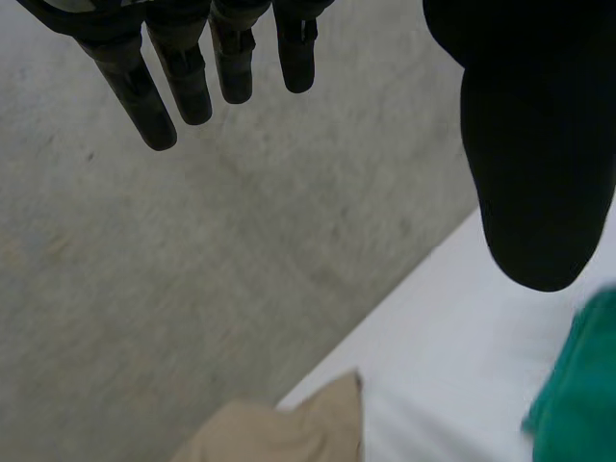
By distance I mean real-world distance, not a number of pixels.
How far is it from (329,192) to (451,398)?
0.410 meters

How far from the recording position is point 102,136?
1.917ft

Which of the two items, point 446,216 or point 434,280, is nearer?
point 434,280

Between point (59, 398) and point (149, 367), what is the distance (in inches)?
4.99

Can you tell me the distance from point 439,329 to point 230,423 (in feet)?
0.917

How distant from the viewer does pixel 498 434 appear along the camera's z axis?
0.927ft

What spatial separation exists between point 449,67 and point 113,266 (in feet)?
2.386

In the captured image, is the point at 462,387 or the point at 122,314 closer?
the point at 462,387

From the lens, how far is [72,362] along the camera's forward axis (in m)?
0.548

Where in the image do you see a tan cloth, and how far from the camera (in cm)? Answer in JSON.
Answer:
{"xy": [290, 427], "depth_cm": 42.4}

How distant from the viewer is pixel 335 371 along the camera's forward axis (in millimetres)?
569

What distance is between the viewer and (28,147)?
55.7cm

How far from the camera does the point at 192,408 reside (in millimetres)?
585

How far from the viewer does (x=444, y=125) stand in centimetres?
74.8

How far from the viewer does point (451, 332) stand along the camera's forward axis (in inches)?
17.24

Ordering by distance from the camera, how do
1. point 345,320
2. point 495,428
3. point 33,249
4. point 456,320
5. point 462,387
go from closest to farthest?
point 495,428
point 462,387
point 456,320
point 33,249
point 345,320

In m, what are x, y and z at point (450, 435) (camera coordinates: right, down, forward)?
(0.118, 0.168, 0.312)

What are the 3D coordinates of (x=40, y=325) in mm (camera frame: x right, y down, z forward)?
(-388, 133, 542)
